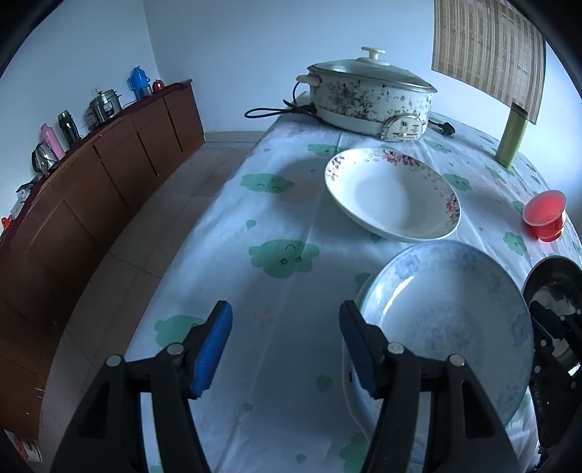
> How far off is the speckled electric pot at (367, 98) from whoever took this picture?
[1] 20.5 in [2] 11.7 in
2
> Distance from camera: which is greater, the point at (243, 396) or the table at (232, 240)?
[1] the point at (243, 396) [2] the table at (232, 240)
2
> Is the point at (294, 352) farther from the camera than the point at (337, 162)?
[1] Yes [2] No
2
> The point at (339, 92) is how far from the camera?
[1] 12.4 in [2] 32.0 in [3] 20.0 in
1
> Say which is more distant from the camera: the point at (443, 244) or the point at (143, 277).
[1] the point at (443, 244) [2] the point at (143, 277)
2
